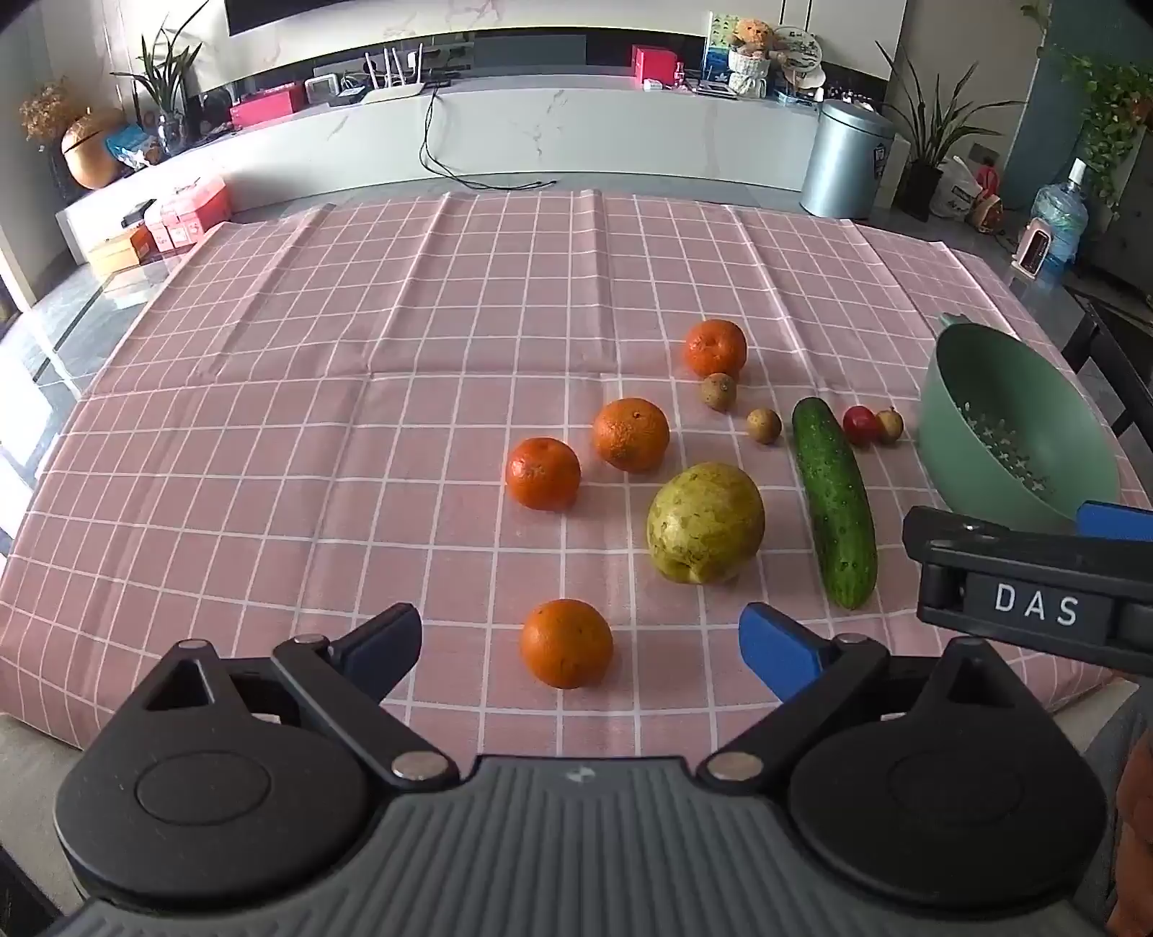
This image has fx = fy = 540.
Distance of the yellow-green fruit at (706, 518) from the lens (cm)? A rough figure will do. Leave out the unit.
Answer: 26
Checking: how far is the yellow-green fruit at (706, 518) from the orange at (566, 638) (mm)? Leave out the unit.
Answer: 88
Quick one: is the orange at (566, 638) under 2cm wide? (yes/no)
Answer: No.
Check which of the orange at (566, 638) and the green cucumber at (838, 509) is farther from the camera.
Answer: green cucumber
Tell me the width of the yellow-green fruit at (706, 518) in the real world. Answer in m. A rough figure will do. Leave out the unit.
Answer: 0.06
